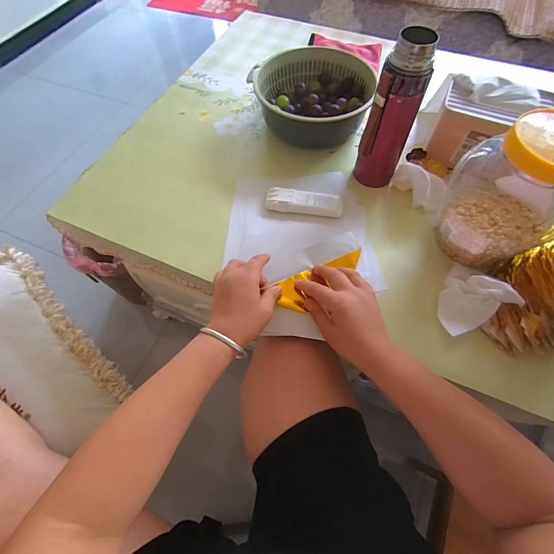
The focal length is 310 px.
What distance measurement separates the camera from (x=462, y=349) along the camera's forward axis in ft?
1.33

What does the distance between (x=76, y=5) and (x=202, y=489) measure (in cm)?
287.6

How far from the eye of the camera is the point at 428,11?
39.84 inches

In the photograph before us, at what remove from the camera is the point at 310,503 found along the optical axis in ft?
1.45

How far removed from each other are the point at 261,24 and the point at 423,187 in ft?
2.19

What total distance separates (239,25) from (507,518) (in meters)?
1.06

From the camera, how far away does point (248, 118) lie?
2.103 ft

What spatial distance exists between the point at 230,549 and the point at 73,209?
57.1cm

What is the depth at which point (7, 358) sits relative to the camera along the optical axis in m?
0.54

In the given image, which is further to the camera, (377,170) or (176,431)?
(377,170)

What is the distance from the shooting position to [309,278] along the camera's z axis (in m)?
0.46

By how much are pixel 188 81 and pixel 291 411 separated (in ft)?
2.37

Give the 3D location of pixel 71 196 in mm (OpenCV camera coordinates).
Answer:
(-352, -139, 535)

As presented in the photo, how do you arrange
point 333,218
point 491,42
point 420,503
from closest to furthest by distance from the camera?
point 333,218 → point 420,503 → point 491,42

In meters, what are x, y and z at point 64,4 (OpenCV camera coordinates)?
(-1.346, -1.728, 1.994)

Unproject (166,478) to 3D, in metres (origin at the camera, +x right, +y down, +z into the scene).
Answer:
(-0.348, 0.632, 0.969)

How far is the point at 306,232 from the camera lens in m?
0.50

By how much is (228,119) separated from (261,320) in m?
0.46

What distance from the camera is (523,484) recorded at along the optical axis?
0.907 feet

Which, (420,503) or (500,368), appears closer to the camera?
(500,368)

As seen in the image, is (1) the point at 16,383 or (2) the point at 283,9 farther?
(2) the point at 283,9

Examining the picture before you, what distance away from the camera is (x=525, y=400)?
0.39 meters

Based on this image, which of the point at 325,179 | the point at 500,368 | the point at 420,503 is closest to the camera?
the point at 500,368
